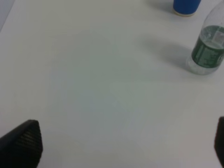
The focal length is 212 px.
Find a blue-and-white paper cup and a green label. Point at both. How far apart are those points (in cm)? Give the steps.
Blue-and-white paper cup: at (186, 7), depth ≈ 49.9 cm
Green label: at (208, 49), depth ≈ 34.5 cm
Difference across the image ≈ 12.5 cm
Depth difference = 49.9 - 34.5 = 15.4 cm
Distance = √(difference across the image² + depth difference²) = √(12.5² + 15.4²) = 19.8 cm
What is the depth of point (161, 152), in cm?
31.5
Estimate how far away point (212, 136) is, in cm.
33.2
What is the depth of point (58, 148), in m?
0.320
